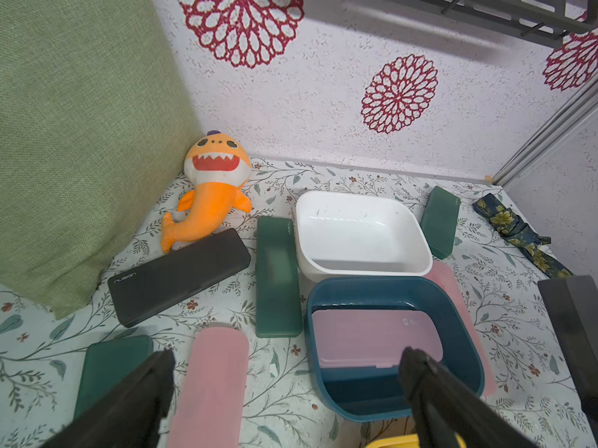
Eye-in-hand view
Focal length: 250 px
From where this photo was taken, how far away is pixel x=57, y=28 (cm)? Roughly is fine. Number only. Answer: 23
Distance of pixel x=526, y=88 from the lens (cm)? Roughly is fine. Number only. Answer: 56
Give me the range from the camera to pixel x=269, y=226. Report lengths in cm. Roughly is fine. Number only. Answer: 46
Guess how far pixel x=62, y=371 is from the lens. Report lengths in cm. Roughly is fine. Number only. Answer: 29
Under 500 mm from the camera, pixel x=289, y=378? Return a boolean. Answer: true
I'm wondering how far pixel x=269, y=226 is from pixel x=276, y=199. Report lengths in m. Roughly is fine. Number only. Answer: 0.09
